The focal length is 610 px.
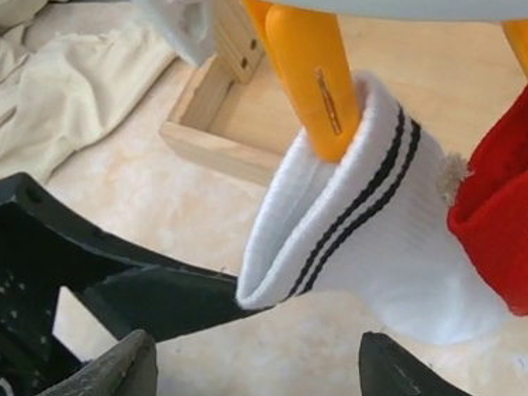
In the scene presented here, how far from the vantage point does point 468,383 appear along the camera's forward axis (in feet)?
1.502

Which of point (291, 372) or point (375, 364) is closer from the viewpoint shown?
point (375, 364)

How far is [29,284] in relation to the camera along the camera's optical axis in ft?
0.787

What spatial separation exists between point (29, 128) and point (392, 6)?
63.8cm

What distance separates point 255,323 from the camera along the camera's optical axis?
536 millimetres

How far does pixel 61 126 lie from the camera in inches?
26.93

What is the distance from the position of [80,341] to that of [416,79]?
0.408 meters

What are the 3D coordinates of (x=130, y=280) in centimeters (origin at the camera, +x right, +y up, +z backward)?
(-5.7, -3.6, -25.7)

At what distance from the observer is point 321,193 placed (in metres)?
0.169

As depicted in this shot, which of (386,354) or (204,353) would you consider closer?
(386,354)

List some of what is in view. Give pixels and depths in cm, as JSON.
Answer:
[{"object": "orange plastic clip", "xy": [312, 72], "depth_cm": 14.2}]

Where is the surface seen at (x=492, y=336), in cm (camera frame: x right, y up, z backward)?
(18.0, -10.9, -46.7)

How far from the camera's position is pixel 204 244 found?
58.8 centimetres

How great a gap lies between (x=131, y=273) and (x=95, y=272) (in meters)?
0.015

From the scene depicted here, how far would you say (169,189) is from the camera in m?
0.628

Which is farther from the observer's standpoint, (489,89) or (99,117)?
(99,117)

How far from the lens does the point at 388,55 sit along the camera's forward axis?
603mm

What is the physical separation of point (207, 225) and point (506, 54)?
0.319 metres
